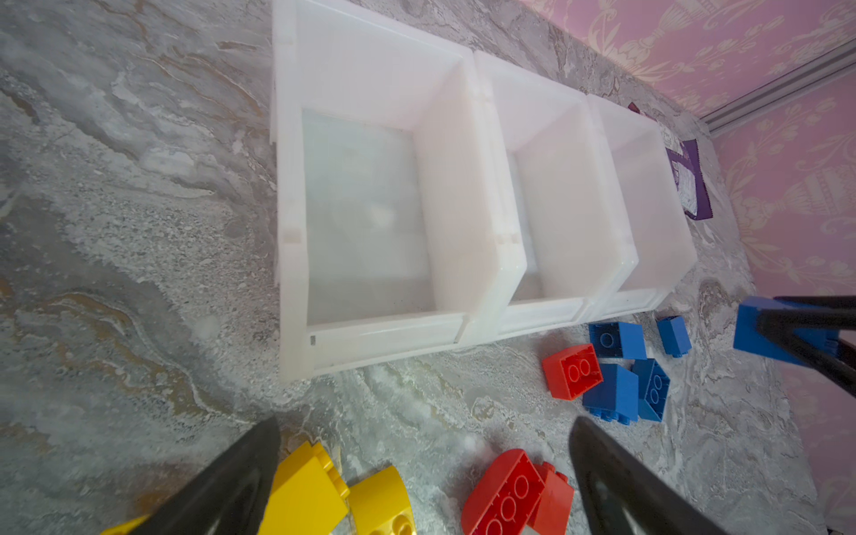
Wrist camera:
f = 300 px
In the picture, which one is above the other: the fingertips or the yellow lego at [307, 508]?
the fingertips

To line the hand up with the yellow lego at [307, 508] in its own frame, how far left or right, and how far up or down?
5.5 cm left; 7.5 cm down

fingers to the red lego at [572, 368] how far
21.6 cm

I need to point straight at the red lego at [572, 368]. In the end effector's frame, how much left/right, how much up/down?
13.1 cm right; 10.8 cm down

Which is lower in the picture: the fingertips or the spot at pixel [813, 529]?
the spot at pixel [813, 529]

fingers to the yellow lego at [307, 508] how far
9.5 cm

